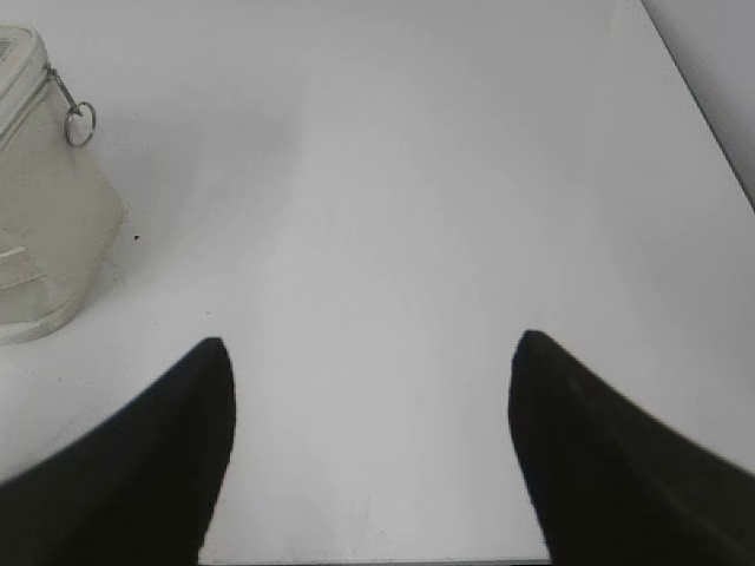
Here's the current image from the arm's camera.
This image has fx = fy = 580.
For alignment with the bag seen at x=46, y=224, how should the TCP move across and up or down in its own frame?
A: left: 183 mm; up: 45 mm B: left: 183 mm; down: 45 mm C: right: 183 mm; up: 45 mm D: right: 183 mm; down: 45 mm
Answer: B
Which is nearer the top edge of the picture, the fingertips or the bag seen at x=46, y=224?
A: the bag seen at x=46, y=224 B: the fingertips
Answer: A
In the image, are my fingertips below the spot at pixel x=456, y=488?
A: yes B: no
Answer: B
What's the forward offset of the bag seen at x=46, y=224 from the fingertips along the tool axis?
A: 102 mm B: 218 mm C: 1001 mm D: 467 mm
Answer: B
